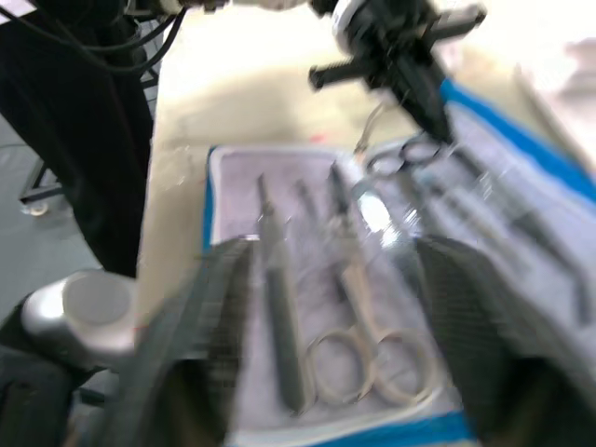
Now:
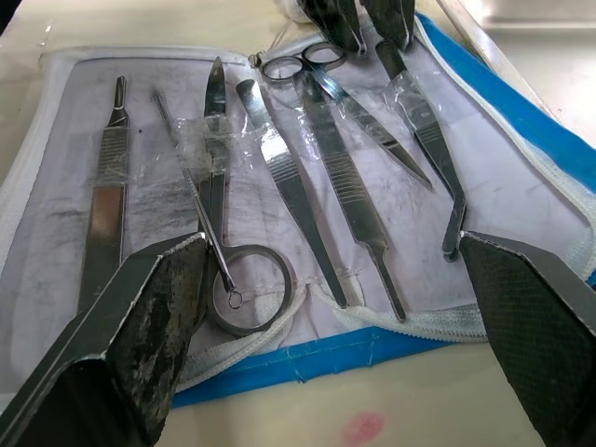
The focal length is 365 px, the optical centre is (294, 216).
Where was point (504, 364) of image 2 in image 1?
on the gripper
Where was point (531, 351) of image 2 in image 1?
on the gripper
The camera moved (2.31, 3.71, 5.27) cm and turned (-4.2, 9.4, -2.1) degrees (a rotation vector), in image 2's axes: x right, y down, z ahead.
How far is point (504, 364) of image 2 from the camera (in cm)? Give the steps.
Same point in image 1: it moves with the camera, so can't triangulate
Estimated depth: about 7.6 cm
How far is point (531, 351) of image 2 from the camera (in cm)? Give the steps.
Same point in image 1: it moves with the camera, so can't triangulate
Estimated depth: about 6.8 cm
